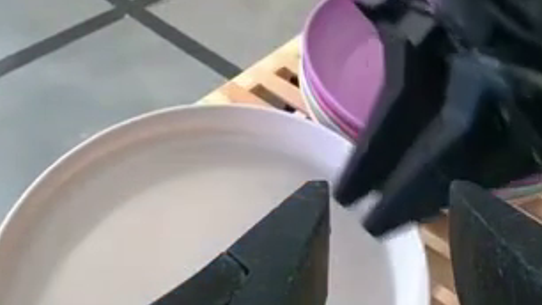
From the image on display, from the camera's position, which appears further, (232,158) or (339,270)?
(232,158)

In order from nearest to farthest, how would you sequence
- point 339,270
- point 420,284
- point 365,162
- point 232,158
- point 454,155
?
point 454,155, point 365,162, point 420,284, point 339,270, point 232,158

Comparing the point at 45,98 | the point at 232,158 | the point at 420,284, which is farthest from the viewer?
the point at 45,98

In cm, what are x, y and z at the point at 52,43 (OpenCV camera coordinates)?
(-73.1, -37.1, 201.5)

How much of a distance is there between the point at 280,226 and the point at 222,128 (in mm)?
234

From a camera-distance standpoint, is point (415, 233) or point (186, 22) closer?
point (415, 233)

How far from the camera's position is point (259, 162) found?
321mm

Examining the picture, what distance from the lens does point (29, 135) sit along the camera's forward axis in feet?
5.639

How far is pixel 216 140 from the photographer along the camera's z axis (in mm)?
319

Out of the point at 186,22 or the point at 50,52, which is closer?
the point at 50,52

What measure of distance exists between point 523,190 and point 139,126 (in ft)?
0.686

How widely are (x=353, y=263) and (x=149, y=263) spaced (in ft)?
0.332

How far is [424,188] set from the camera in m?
0.213

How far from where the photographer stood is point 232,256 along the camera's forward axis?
0.246ft

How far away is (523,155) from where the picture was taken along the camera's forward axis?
207 mm

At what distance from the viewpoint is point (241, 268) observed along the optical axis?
0.071 m

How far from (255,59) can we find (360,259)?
1.805 m

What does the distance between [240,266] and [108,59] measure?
2007 millimetres

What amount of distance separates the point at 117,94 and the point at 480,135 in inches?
69.36

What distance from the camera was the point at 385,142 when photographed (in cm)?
24.2

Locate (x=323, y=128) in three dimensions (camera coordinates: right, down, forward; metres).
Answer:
(0.028, -0.013, 0.306)

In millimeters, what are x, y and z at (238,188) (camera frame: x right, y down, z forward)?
(-17, 19, 321)

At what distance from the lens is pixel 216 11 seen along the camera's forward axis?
7.337 ft
